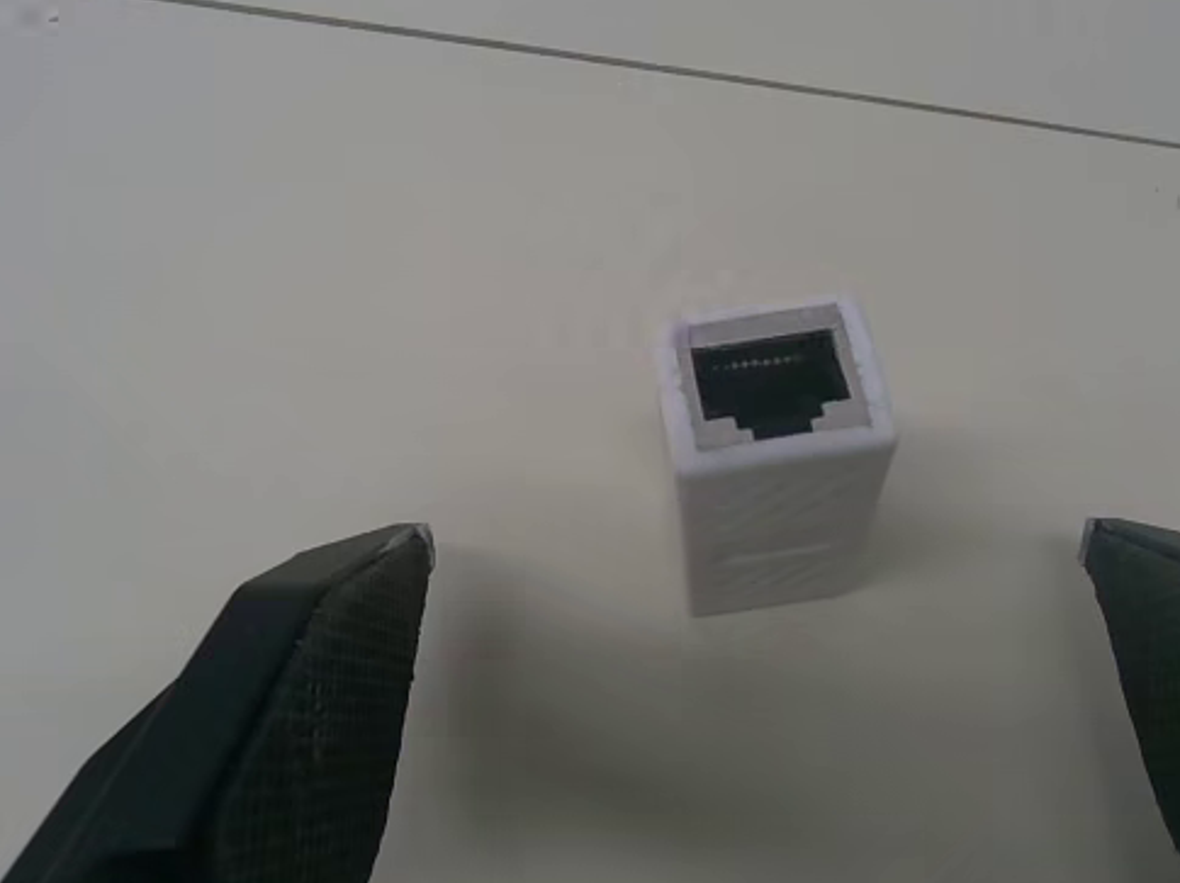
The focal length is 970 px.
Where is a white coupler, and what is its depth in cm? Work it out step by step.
Pixel: (777, 453)
Edge pixels: (675, 470), (897, 439)
Size in the image = sqrt((897 - 675)**2 + (470 - 439)**2) = 224 px
Physical size ~ 2.1 cm
Distance from the camera = focal length * physical size / size in the image = 970 * 2.1 / 224 = 9.1 cm
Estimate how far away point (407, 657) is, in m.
0.092
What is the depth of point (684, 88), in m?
0.162
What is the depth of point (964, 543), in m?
0.119
